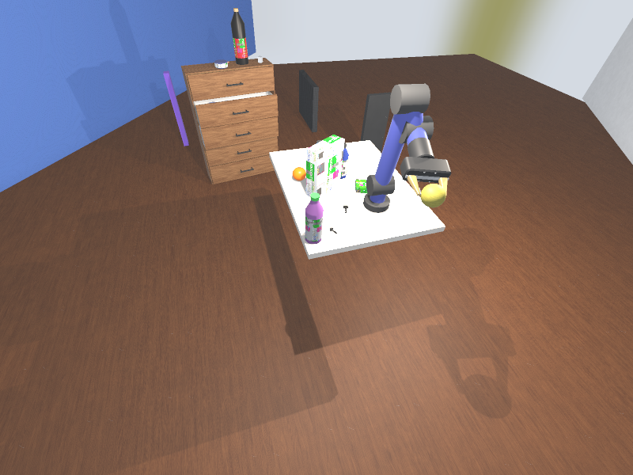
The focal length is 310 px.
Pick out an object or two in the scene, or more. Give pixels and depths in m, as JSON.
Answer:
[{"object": "box", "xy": [324, 165], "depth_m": 1.234}, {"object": "bottle", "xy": [313, 220], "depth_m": 1.045}]

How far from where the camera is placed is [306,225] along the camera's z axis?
107.9 cm

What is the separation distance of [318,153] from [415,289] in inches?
44.25

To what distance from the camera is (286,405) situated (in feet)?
4.556

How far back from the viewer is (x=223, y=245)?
2078mm

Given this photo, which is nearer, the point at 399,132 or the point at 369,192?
the point at 399,132

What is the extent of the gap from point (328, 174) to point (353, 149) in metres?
0.430

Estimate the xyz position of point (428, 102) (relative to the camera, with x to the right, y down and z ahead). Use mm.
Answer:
(331, -399, 907)

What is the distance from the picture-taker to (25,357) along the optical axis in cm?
149.9

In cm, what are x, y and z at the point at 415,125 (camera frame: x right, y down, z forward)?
(30.8, -35.0, 95.9)

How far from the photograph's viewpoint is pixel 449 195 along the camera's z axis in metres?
2.570

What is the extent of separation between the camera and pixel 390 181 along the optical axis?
119.6 cm

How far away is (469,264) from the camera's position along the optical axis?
2032mm

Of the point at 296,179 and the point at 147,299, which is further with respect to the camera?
the point at 147,299

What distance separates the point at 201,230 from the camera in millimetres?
2168

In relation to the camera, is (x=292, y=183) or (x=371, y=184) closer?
(x=371, y=184)

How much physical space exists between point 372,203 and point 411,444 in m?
1.034

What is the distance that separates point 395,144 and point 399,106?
15.0 cm
